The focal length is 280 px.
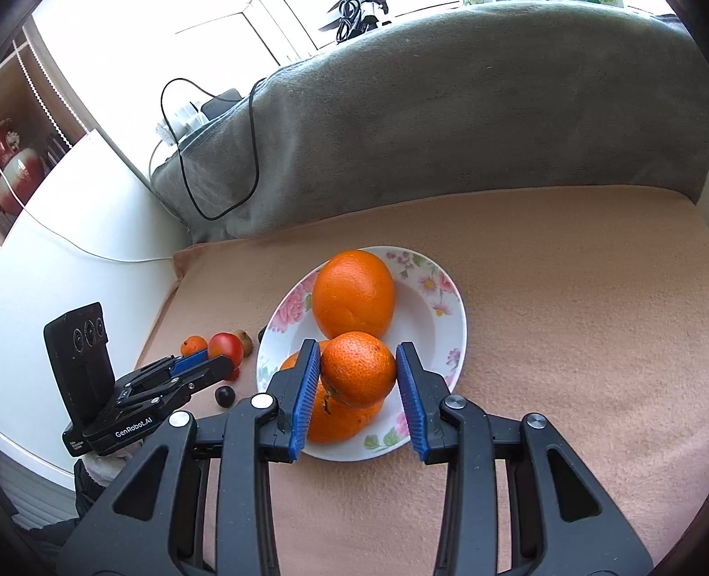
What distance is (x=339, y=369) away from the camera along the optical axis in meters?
0.110

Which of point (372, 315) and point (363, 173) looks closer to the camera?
point (372, 315)

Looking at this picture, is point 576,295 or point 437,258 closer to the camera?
point 576,295

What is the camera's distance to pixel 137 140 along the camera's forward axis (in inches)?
14.63

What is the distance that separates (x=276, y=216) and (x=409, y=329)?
0.744 ft

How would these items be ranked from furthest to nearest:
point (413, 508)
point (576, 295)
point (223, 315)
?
1. point (223, 315)
2. point (576, 295)
3. point (413, 508)

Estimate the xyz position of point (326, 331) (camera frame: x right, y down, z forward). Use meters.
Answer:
(-0.021, 0.032, 0.203)

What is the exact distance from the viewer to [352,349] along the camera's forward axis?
0.375 ft

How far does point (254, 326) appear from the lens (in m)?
0.314

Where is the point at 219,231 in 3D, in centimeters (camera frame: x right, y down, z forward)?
(-25.4, -10.5, 47.0)

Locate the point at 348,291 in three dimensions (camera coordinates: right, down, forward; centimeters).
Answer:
(-0.4, 0.3, 19.0)

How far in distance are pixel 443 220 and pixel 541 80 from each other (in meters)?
0.166

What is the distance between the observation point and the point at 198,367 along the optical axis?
0.179 m

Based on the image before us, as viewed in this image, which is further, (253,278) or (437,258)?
(253,278)

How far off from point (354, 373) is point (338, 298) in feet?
0.290

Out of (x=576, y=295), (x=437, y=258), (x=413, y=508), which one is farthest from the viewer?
(x=437, y=258)

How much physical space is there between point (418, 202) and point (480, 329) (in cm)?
15.5

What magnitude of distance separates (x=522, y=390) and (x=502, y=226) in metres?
0.145

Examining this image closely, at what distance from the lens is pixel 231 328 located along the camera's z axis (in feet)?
1.100

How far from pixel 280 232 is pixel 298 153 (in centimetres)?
15.6

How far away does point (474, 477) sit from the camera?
48 millimetres

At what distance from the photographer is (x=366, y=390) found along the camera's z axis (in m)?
0.108

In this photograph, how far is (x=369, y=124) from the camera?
209 mm
